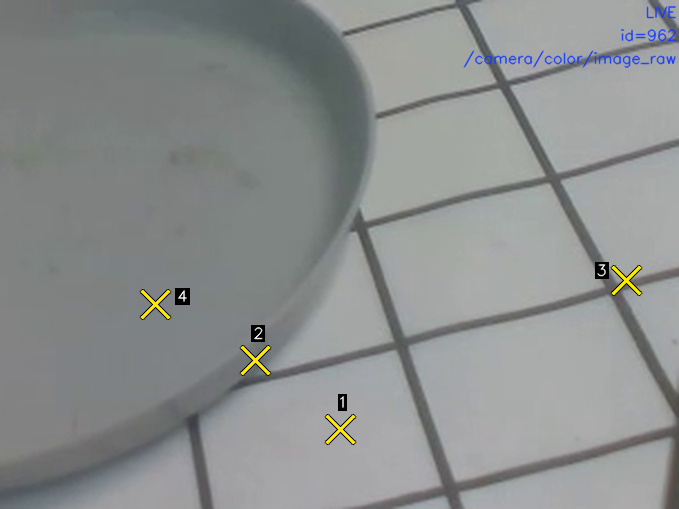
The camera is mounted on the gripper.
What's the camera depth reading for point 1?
approximately 11 in

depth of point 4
approximately 13 in

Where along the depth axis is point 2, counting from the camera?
approximately 12 in

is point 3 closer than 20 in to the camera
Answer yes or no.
yes

